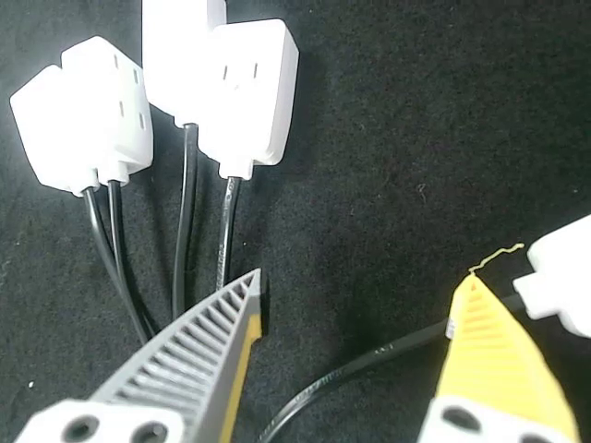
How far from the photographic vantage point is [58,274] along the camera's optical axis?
19.1cm

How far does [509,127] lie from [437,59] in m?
0.04

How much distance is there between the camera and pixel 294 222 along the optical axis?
0.16 meters

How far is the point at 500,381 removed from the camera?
0.08m

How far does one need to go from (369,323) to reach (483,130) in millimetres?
74

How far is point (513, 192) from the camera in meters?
0.13

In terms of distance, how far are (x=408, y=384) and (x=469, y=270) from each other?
0.04m

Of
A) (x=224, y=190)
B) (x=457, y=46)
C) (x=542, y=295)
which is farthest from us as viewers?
(x=224, y=190)

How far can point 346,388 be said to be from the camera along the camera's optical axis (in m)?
0.14

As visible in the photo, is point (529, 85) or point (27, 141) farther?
point (27, 141)

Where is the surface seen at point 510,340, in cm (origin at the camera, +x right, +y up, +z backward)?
(4.8, -2.6, -9.0)

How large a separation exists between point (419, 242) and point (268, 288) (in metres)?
0.06

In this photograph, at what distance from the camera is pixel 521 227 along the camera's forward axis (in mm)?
130

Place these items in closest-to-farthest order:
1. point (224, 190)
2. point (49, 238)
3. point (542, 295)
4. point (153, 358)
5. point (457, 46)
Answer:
point (153, 358) < point (542, 295) < point (457, 46) < point (224, 190) < point (49, 238)

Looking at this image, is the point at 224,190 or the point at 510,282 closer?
the point at 510,282

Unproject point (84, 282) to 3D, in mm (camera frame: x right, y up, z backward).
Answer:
(-88, -29, -185)

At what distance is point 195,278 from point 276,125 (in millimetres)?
68

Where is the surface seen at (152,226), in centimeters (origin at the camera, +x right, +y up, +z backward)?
(-5.6, -0.4, -17.8)

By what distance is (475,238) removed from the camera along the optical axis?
0.13 meters

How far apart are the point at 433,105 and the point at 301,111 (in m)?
0.05

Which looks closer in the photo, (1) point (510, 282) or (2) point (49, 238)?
(1) point (510, 282)

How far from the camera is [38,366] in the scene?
186 millimetres

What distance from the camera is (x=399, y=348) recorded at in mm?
136
